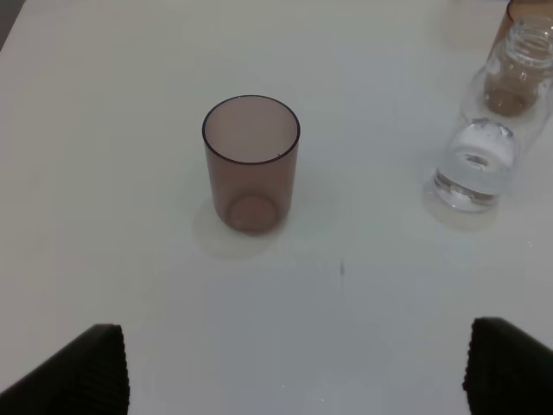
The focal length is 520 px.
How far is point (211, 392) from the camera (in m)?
0.335
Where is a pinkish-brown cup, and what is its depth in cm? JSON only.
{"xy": [251, 165], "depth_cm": 33.3}
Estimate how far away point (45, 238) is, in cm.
39.9
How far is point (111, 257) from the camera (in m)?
0.392
